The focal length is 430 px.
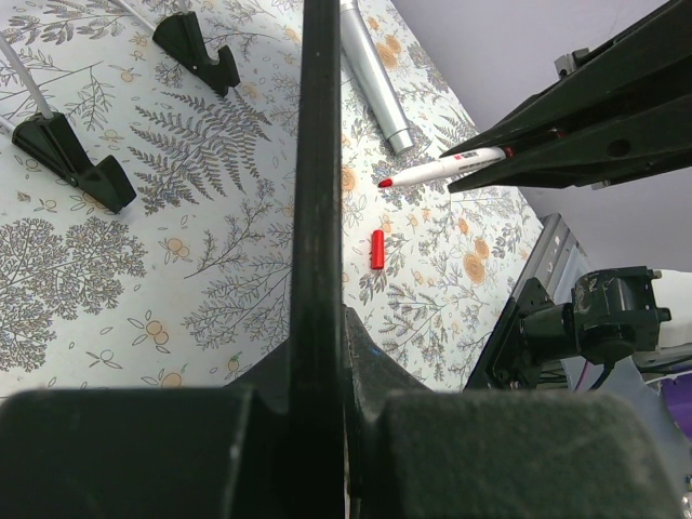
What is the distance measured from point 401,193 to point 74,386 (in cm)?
36.0

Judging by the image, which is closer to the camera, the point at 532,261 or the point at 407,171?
the point at 407,171

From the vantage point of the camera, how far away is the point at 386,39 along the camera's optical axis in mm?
581

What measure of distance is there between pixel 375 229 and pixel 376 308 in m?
0.084

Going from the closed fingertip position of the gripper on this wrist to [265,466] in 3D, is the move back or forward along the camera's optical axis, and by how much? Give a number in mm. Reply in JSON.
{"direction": "back", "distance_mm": 107}

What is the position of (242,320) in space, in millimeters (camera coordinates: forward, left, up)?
(309, 69, -42)

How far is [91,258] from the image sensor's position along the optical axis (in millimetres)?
262

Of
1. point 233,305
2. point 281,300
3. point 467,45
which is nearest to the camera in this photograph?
point 233,305

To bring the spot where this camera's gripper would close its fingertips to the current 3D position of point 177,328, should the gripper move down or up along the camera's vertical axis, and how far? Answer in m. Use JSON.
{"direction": "down", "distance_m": 0.025}

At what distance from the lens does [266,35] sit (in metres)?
0.434

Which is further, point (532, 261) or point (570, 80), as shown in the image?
point (532, 261)

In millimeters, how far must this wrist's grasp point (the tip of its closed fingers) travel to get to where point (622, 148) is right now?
153

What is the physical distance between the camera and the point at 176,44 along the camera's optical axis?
33.9 centimetres

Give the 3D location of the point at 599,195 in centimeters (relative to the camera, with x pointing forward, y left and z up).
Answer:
(67.1, -41.9, 10.9)

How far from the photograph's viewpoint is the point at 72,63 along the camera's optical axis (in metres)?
0.298

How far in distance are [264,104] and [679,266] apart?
683mm

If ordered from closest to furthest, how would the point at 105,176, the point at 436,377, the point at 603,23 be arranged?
the point at 105,176 < the point at 436,377 < the point at 603,23

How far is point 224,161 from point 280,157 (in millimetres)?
58

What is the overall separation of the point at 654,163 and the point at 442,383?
10.62 inches

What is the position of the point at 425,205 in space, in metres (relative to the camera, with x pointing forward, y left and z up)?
(0.497, -0.103, 0.067)

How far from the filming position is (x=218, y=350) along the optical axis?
290 mm

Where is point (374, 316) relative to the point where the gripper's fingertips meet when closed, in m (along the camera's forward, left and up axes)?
(0.238, -0.035, -0.030)

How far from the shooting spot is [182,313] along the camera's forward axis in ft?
0.932

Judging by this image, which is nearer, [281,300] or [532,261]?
[281,300]

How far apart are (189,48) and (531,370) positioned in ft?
1.602

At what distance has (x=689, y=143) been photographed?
0.172 metres

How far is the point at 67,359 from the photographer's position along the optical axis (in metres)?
0.236
